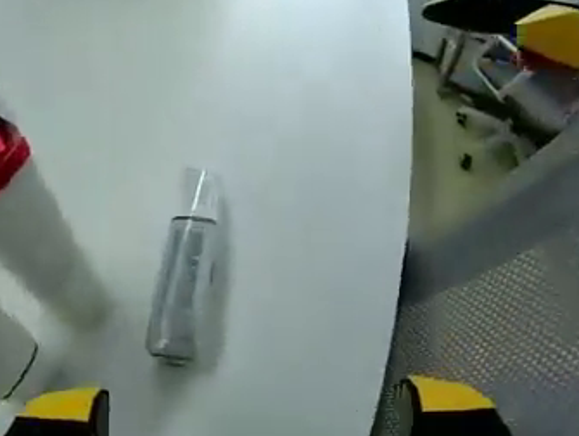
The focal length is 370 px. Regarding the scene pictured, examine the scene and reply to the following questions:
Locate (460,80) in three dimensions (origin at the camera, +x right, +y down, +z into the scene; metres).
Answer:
(0.968, -0.755, 1.777)

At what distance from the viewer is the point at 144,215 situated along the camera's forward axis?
0.791ft

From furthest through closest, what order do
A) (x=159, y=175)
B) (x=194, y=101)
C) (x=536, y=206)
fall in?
(x=194, y=101) > (x=159, y=175) > (x=536, y=206)

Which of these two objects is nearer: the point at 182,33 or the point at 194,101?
the point at 194,101

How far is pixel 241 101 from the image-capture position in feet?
1.091

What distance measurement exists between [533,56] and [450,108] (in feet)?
6.369

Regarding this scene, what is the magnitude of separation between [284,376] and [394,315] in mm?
82

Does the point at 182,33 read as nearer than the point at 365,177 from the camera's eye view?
No

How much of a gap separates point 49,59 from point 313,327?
1.438ft

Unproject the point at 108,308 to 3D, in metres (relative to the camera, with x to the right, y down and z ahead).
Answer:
(-0.109, 0.056, 0.197)

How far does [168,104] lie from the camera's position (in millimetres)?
318

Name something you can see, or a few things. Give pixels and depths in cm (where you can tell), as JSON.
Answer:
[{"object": "white worktop", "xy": [282, 44], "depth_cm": 41.6}, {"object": "pump bottle", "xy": [6, 208], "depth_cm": 10.2}, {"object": "small clear bottle", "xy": [180, 288]}]

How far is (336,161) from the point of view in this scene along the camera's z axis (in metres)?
0.298

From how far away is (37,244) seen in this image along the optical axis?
0.124 metres

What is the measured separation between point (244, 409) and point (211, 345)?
0.136ft

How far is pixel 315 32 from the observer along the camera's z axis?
0.451 metres

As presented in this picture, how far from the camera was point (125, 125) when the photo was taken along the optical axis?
294 millimetres

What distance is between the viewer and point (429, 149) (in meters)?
1.571
